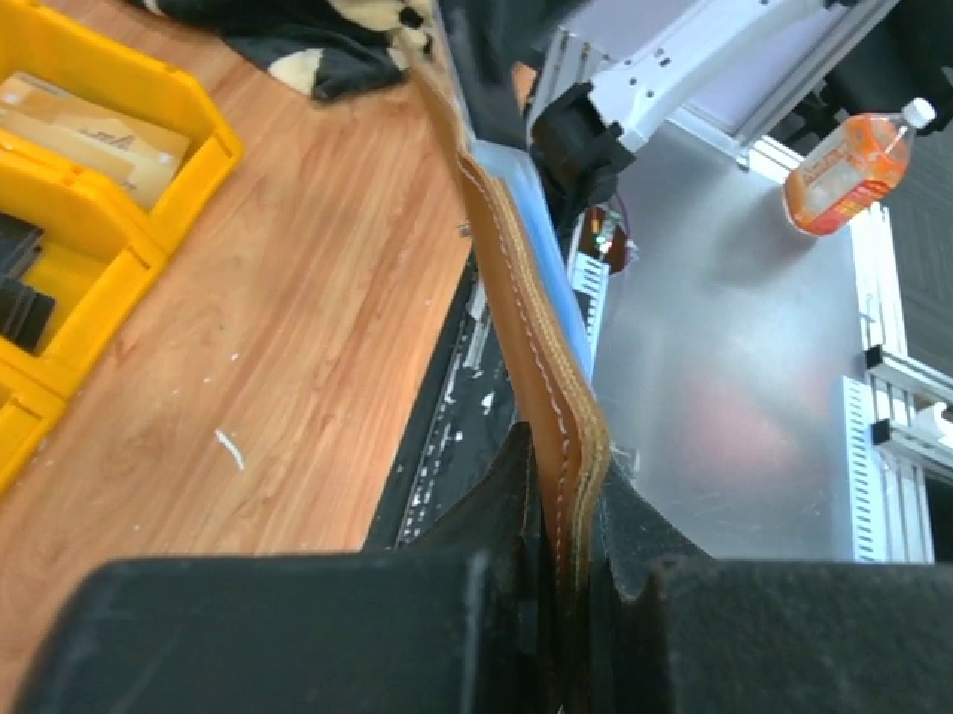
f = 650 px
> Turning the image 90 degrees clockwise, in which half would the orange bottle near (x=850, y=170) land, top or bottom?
bottom
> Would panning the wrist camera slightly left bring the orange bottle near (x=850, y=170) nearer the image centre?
no
